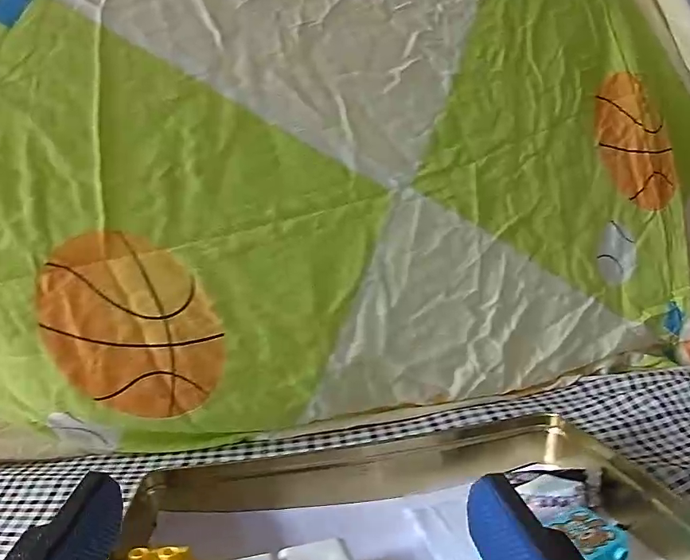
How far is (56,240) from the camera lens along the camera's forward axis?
0.341m

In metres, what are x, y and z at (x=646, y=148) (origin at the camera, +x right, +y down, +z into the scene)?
(0.346, -0.160, 0.470)

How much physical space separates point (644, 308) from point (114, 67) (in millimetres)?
581

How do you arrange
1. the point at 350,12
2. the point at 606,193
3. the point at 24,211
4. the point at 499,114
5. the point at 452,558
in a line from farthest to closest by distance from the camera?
the point at 606,193 → the point at 499,114 → the point at 350,12 → the point at 24,211 → the point at 452,558

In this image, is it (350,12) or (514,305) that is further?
(514,305)

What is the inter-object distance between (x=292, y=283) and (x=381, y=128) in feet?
0.501

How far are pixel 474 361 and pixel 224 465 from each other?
255mm

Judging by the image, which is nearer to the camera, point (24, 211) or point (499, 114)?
point (24, 211)

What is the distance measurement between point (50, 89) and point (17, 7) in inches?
3.95

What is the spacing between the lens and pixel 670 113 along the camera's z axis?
1.642 ft

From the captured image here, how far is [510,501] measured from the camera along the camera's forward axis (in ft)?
0.313

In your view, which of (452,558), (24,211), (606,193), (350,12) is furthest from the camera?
(606,193)

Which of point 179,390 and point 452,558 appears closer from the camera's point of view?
point 452,558

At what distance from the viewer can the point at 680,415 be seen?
0.367 m

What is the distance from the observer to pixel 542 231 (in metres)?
0.449

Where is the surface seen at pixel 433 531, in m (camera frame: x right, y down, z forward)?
(0.052, 0.136, 0.240)

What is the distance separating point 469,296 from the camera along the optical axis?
1.423ft

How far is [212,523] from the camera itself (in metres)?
0.276

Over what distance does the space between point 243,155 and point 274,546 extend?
0.287 m

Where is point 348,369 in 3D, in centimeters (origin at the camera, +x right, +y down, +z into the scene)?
(0.3, 7.6, 41.2)

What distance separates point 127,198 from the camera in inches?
13.97

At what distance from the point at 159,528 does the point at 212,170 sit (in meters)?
0.267

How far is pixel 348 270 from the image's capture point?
0.404m
